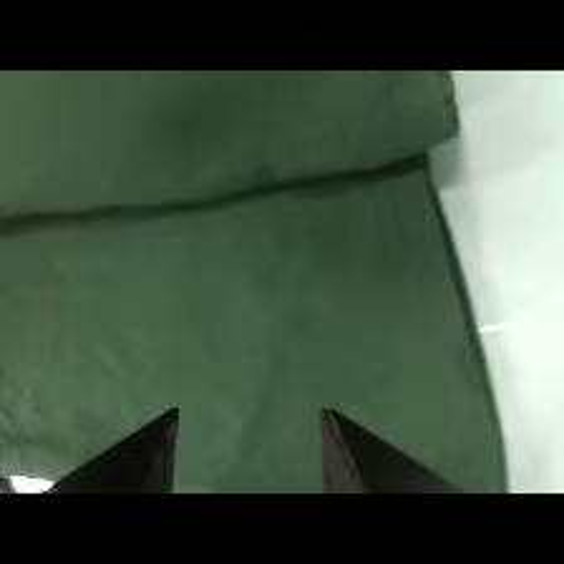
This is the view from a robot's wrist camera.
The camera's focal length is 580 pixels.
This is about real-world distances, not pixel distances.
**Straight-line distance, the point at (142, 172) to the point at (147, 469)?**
17.5 cm

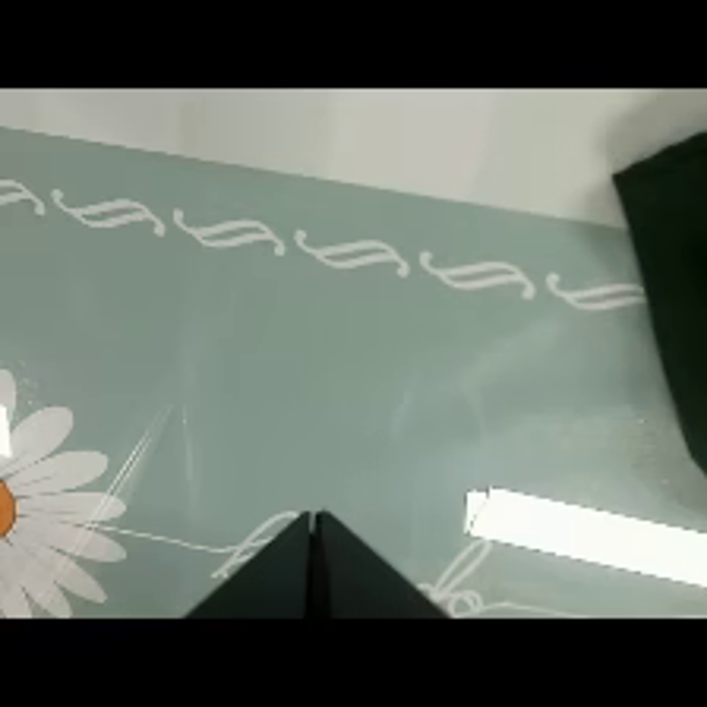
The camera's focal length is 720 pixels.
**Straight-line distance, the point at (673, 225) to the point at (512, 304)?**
4.9 cm

